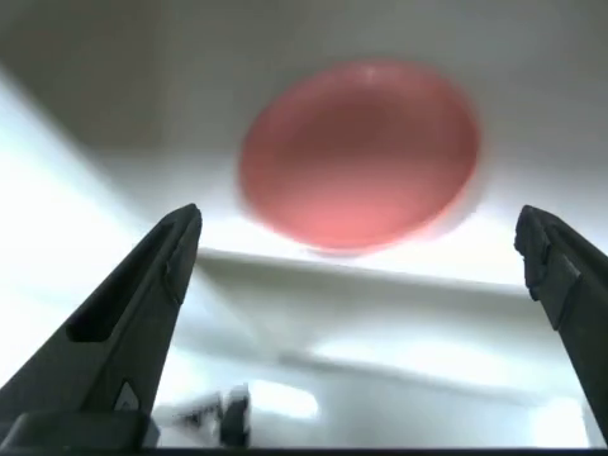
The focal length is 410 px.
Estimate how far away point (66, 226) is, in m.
0.267
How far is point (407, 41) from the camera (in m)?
0.334
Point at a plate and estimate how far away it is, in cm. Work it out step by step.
Location: (360, 152)
Endpoints: (240, 157), (478, 157)
Span in pixels = 478 - 240 = 238 px
True span ≈ 16.0 cm
Depth = focal length × true span / span in pixels = 410 × 16.0 / 238 = 27.6 cm
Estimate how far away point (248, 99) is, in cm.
33.4
